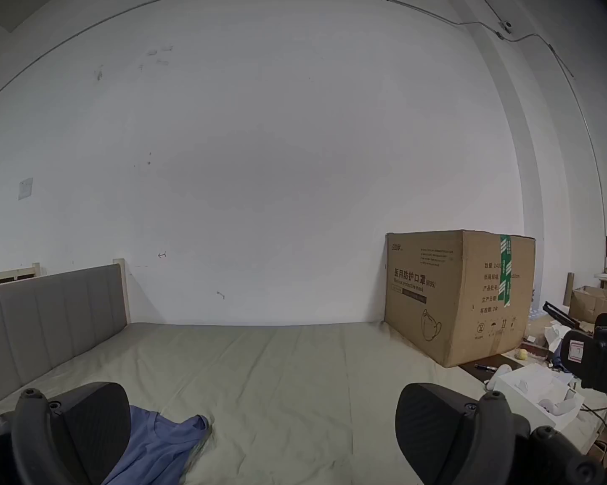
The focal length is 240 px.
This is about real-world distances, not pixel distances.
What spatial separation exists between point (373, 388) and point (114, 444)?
0.752 metres

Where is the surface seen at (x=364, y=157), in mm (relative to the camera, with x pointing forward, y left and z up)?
(1315, -361, 488)

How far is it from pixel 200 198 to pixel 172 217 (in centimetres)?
19.0

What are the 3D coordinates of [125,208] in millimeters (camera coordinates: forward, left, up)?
(1133, 1027, 233)

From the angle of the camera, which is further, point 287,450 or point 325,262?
point 325,262

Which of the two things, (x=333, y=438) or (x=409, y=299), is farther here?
(x=409, y=299)

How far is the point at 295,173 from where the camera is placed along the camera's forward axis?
1.267 metres

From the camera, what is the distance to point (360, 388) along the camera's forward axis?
63.0 cm

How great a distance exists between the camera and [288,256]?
4.133 ft

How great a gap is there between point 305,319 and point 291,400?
2.306 feet

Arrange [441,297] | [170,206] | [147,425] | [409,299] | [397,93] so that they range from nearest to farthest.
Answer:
[147,425] → [441,297] → [409,299] → [170,206] → [397,93]

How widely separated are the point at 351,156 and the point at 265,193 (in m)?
0.530

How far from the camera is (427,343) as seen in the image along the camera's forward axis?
2.849ft

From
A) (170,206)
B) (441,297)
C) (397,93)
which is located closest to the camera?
(441,297)

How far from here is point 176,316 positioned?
1.170 m

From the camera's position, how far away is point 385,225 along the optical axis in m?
1.329

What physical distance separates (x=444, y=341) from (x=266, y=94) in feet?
4.984

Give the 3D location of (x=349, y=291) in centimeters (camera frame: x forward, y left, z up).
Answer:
(130.3, -25.9, -26.9)

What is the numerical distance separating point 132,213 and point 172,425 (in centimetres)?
118.9

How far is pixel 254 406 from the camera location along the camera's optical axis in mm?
524

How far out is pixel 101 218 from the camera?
1.106m

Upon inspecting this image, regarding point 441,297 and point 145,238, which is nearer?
point 441,297

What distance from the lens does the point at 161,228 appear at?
1166 millimetres
